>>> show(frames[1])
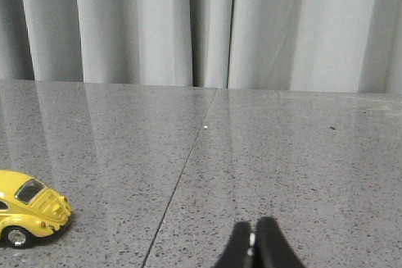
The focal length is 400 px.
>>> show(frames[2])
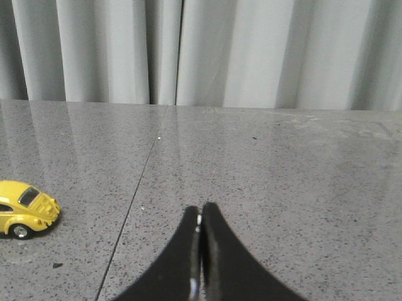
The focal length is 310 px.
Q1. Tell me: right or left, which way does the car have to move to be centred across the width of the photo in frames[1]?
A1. right

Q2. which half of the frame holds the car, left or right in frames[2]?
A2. left

